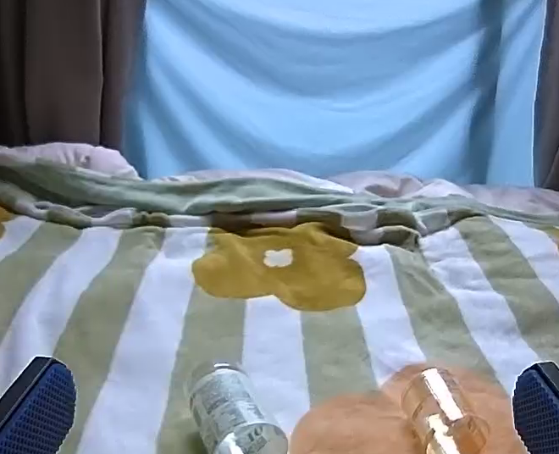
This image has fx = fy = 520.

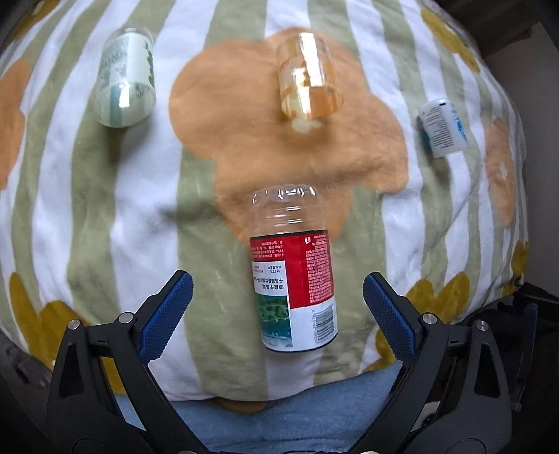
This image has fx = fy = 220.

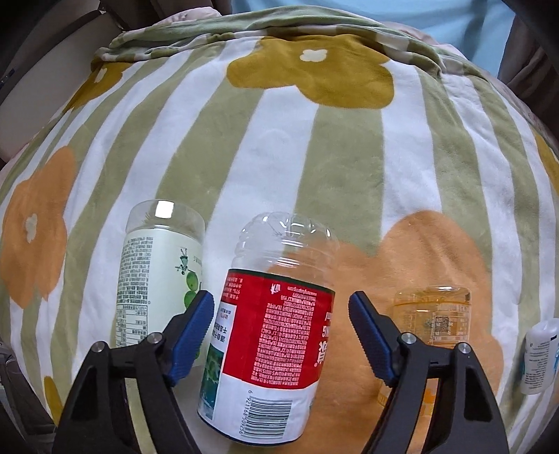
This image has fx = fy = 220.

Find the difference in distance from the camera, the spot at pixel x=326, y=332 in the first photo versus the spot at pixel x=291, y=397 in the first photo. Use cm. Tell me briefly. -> By about 10.0 cm.
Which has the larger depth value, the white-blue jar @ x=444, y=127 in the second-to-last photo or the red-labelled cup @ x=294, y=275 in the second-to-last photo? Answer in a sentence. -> That would be the white-blue jar.
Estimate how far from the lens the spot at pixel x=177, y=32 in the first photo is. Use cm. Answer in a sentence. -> It's about 118.4 cm away.
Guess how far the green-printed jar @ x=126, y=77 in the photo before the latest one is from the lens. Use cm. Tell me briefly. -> Close to 11.0 cm.
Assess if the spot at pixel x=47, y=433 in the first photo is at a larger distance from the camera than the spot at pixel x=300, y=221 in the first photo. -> no
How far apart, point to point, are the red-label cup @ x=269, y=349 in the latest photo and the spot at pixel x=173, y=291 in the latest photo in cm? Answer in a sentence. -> It's about 6.4 cm.
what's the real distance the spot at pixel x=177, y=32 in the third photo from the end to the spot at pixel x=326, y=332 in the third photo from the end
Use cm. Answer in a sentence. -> That's roughly 88.9 cm.
